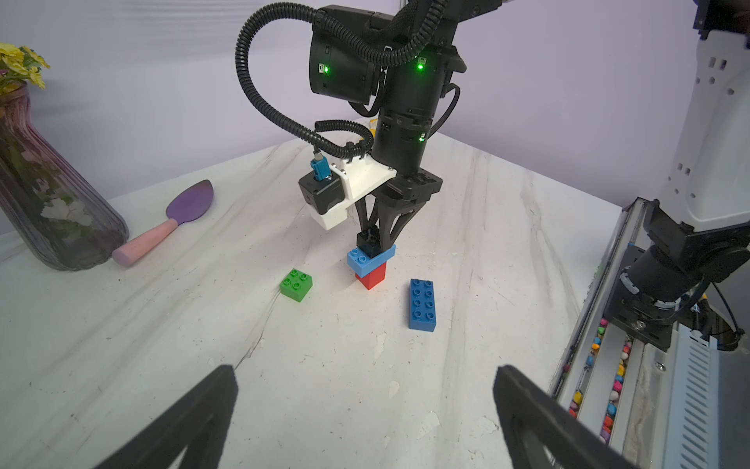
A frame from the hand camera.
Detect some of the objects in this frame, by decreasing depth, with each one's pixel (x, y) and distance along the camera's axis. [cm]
purple spatula: [192, 203], 48.6 cm
red toy brick: [377, 276], 38.5 cm
green toy brick: [297, 283], 36.5 cm

